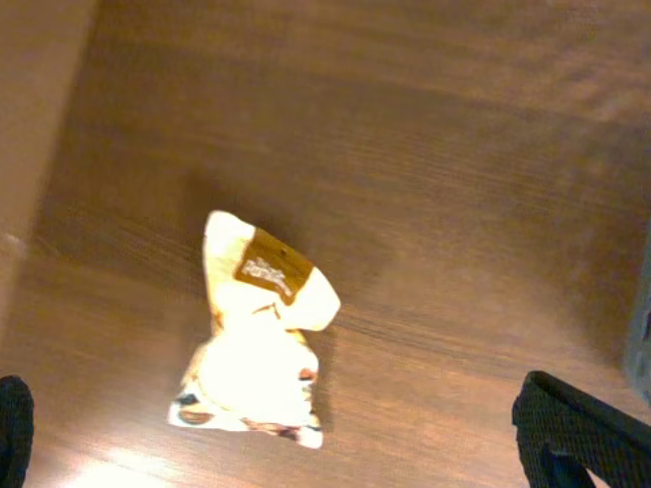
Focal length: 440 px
Operator: How far back from the lens is the spot at pixel (518,216)? [cm] Reply in plain English.
Robot: The spot at pixel (518,216) lies at roughly 45.6 centimeters from the camera.
Operator: Quick one: depth of the spot at pixel (111,95)? [cm] Reply in plain English.
Robot: The estimated depth of the spot at pixel (111,95) from the camera is 51.2 centimeters.
Operator: Checking: how far is the tan bag near (258,338) from my camera right now? [cm] Reply in plain English.
Robot: Relative to the camera, the tan bag near (258,338) sits at a depth of 41.4 centimeters.
Operator: Find the depth of the spot at pixel (308,198). [cm] Reply in plain English.
Robot: Looking through the camera, the spot at pixel (308,198) is about 47.6 centimeters away.
